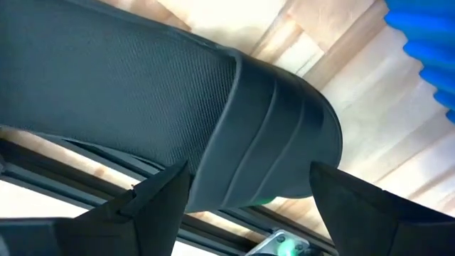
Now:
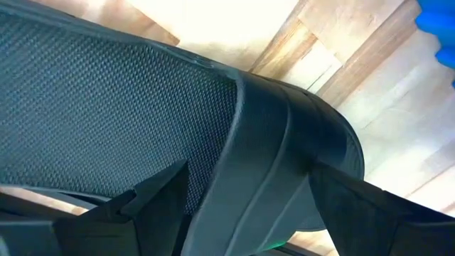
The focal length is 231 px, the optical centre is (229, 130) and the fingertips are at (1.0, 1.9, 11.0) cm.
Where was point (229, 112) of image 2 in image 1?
[228, 84]
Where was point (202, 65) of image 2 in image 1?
[209, 47]
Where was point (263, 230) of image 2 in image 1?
[255, 182]
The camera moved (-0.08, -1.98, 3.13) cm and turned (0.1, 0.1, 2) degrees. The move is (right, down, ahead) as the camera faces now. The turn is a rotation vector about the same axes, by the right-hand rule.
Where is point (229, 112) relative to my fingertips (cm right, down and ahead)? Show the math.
Same point in image 1: (228, 84)
Lens distortion: small
With the camera's turn undone = (228, 84) rotated by (-0.1, -0.1, -2) degrees = (226, 84)
Shift in y = 84 - 112 = -28 px
Pixels from centre = 84 - 130 = -46 px
Depth = (focal length × move down - pixels from centre × move ahead) / shift = (231 × (-1.98) - (-46) × 3.13) / (-28) = (-457.38 - (-143.98)) / (-28) = -313.4 / (-28) = 11.2 cm
Right of the camera = (x - centre x) × depth / focal length = (229 - 229) × 11.2 / 231 = 0.0 cm
Down from the camera = (y - centre y) × depth / focal length = (112 - 130) × 11.2 / 231 = -0.9 cm
Offset = (right, down, depth) - fingertips = (0.0, -0.9, 11.2) - (1.0, 1.9, 11.0) = (-1.0, -2.8, 0.2) cm
Would the fingertips close on that exact spot? no
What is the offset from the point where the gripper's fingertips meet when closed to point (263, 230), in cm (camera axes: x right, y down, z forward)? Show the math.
Same point in image 1: (255, 182)
Lens distortion: small
With the camera's turn undone = (255, 182) rotated by (-0.1, -0.1, -2) degrees = (256, 181)
Shift in y = 181 - 230 = -49 px
Pixels from centre = 181 - 130 = 51 px
Depth = (focal length × move down - pixels from centre × move ahead) / shift = (231 × (-1.98) - 51 × 3.13) / (-49) = (-457.38 - 159.63) / (-49) = -617.01 / (-49) = 12.6 cm
Right of the camera = (x - centre x) × depth / focal length = (263 - 229) × 12.6 / 231 = 1.9 cm
Down from the camera = (y - centre y) × depth / focal length = (230 - 130) × 12.6 / 231 = 5.5 cm
Offset = (right, down, depth) - fingertips = (1.9, 5.5, 12.6) - (1.0, 1.9, 11.0) = (0.9, 3.6, 1.6) cm
Would the fingertips close on that exact spot? no
